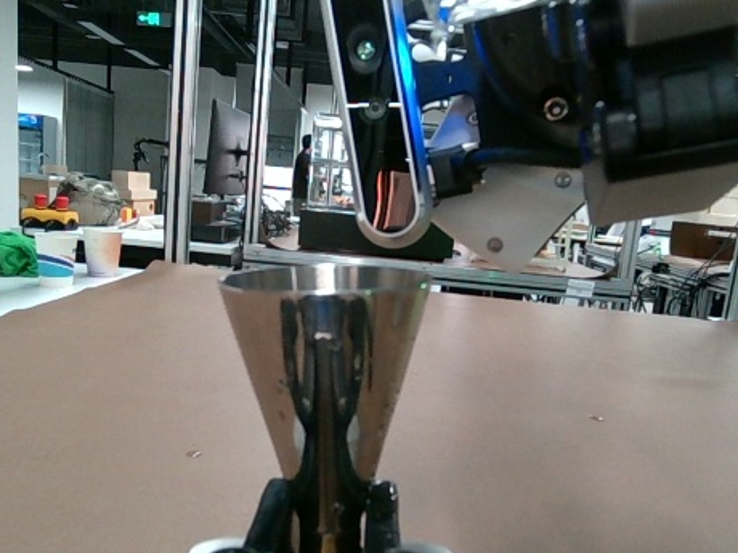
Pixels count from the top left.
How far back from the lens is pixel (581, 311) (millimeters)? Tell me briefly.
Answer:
The estimated depth of pixel (581, 311) from the camera is 1206 mm.
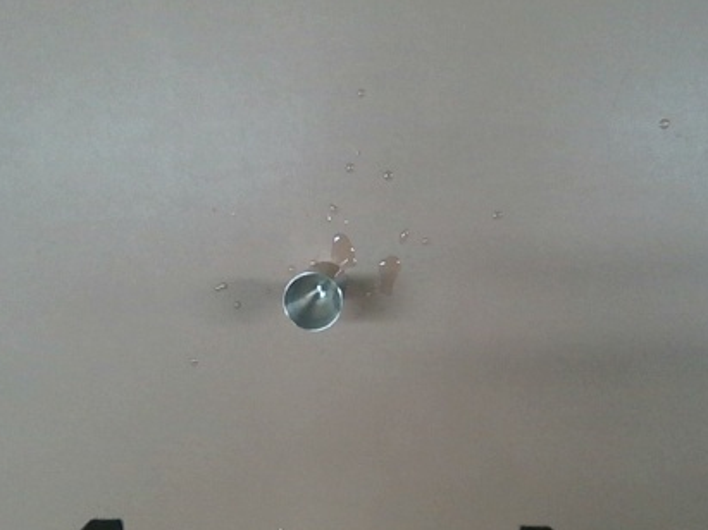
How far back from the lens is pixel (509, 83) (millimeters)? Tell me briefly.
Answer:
The estimated depth of pixel (509, 83) from the camera is 631 mm.
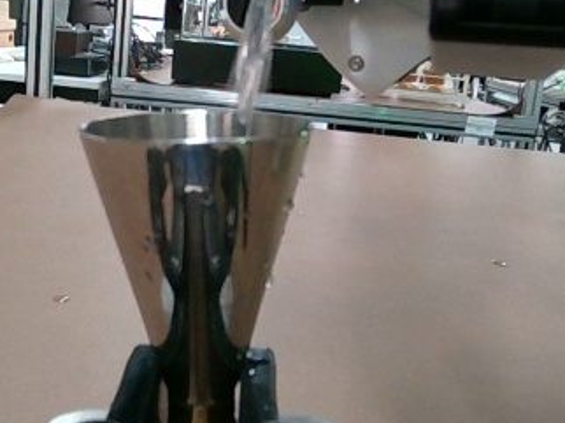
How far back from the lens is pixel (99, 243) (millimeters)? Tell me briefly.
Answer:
The estimated depth of pixel (99, 243) from the camera is 544 mm.
